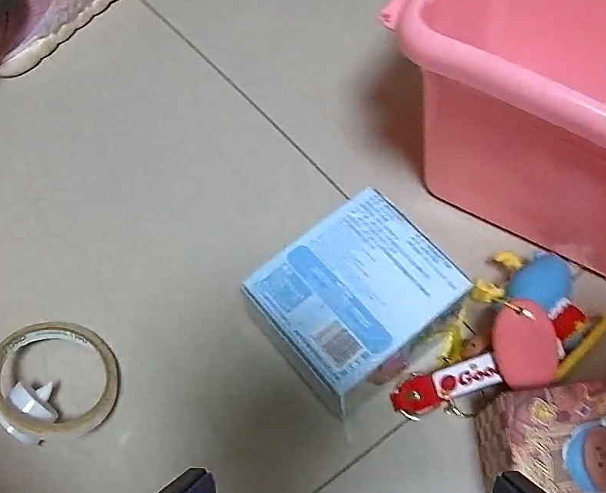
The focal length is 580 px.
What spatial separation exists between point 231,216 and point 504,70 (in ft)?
0.73

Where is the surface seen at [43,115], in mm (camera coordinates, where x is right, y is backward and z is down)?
(-238, -484, -127)

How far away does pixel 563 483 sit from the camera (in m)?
0.24

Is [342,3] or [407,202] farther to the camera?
[342,3]

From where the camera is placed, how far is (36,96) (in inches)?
19.62

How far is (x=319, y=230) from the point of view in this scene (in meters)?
0.31

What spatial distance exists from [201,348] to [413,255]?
150mm

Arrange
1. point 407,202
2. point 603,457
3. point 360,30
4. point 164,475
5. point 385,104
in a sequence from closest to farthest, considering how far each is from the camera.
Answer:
point 603,457 → point 164,475 → point 407,202 → point 385,104 → point 360,30

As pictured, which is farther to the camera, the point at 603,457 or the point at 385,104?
the point at 385,104

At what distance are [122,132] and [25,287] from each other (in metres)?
0.15

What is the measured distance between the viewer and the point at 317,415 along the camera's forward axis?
1.085 ft

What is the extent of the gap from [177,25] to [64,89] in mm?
121

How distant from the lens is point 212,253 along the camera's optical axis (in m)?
0.39

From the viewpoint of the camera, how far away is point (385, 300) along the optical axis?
11.19 inches

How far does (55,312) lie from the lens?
0.38 m

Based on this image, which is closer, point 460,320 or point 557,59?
point 460,320

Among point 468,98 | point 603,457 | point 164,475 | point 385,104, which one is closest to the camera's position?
point 603,457

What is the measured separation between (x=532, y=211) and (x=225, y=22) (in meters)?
0.34

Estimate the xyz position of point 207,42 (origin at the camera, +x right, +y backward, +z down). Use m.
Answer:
(-0.089, -0.501, -0.189)

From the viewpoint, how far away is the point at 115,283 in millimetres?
389

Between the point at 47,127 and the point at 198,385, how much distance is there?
28.6cm

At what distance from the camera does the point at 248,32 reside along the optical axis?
500 mm

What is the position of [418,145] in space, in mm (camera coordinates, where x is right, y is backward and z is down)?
(84, -419, -77)
